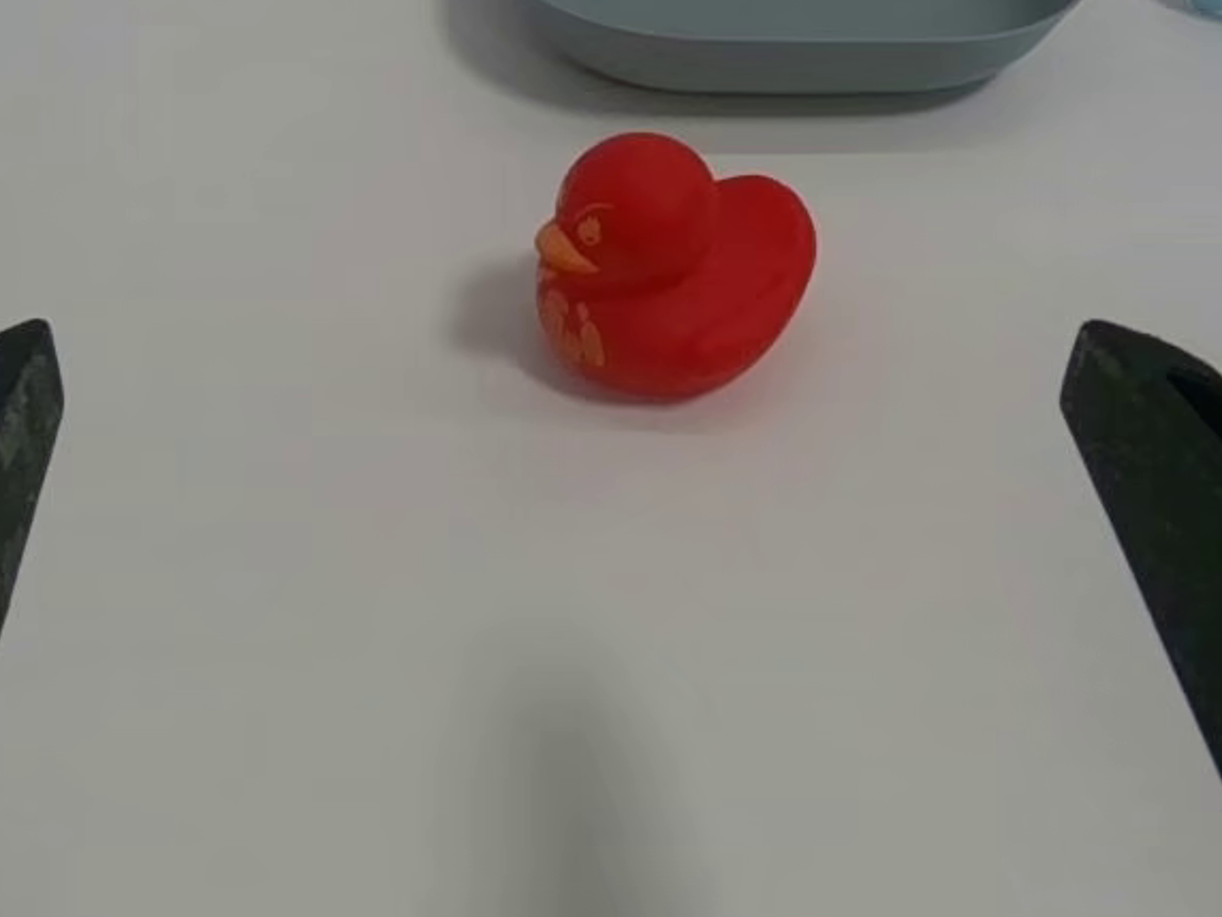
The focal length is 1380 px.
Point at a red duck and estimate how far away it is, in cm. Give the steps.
Location: (680, 253)
Opposite edges: (546, 224), (787, 324)
Span in pixels = √((787 - 546)² + (324 - 224)²) = 261 px
Actual span ≈ 4.5 cm
Depth = focal length · actual span / span in pixels = 1380 · 4.5 / 261 = 23.8 cm
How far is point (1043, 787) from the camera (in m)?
0.19
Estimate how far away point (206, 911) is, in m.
0.18
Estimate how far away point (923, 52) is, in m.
0.29
